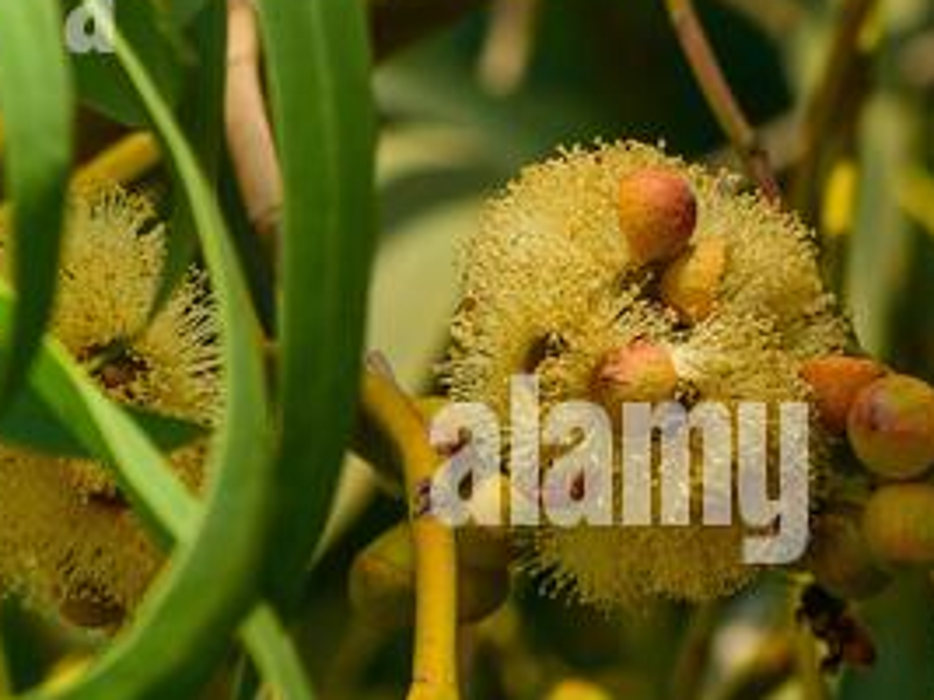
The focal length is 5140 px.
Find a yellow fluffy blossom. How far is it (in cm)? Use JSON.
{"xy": [638, 334], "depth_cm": 40.6}
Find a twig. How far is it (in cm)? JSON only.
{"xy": [435, 680], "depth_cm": 38.9}
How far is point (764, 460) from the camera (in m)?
0.409
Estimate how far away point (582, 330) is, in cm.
40.8
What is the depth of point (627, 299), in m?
0.408
